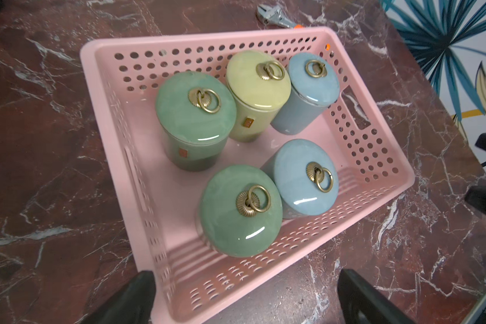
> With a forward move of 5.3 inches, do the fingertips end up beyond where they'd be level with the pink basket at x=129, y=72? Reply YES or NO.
NO.
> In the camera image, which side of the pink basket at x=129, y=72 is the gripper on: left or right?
right
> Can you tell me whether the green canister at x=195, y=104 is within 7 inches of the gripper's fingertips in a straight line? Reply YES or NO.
YES.
